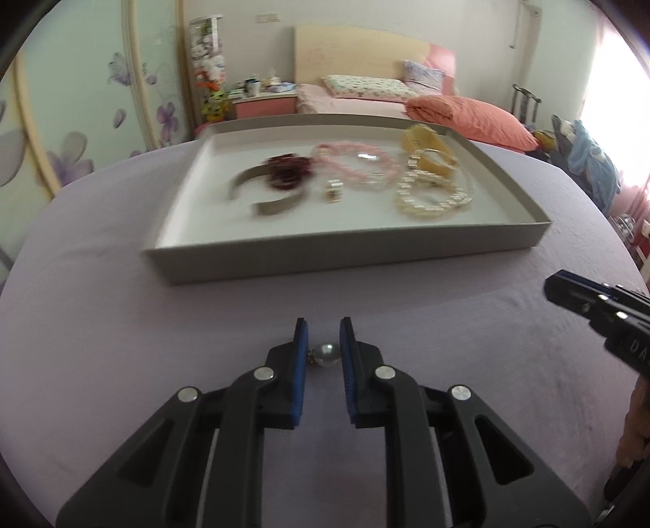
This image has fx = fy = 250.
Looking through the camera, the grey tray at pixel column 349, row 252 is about 142 millimeters away.
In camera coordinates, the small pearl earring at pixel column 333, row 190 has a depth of 197 millimeters.
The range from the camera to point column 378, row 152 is 245 millimeters.
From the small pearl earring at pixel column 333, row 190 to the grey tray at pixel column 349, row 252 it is 76 millimeters.
